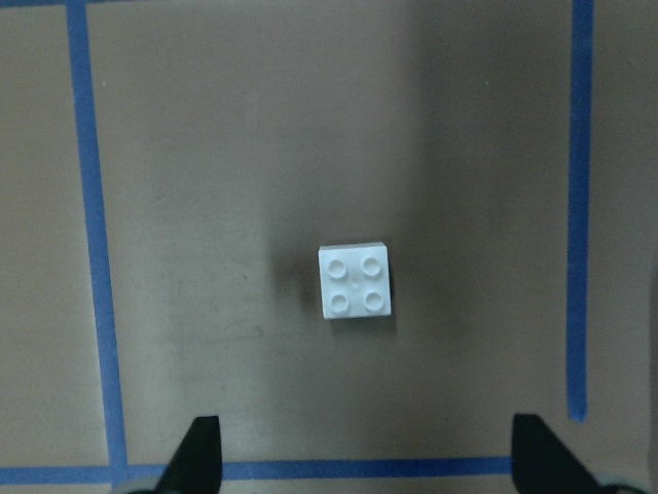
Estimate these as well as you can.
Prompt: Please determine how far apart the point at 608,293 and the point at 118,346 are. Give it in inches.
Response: It comes to 9.9 inches.

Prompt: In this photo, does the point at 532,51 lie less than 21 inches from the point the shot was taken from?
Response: Yes

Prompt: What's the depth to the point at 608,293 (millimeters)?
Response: Close to 239 millimeters.

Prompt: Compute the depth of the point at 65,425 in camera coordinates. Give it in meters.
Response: Somewhere near 0.253 meters.

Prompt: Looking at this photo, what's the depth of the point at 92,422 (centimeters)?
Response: 25.3 centimeters.

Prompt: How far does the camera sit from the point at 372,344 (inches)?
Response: The point at 372,344 sits about 9.7 inches away.

